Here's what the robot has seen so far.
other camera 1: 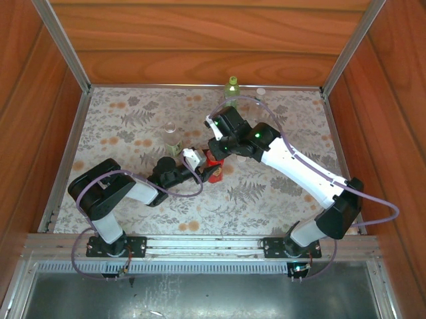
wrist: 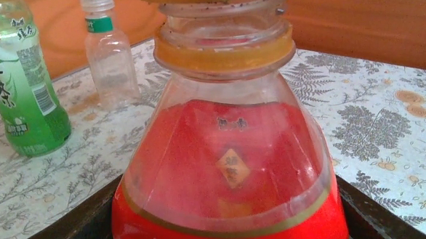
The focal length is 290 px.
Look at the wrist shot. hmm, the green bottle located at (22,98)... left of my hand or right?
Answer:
left
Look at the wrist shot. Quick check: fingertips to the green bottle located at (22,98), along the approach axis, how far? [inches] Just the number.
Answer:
7.6
